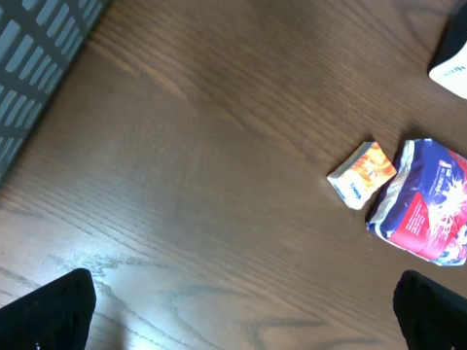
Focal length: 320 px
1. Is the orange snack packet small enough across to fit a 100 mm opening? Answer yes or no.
Yes.
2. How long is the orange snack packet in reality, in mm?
73 mm.
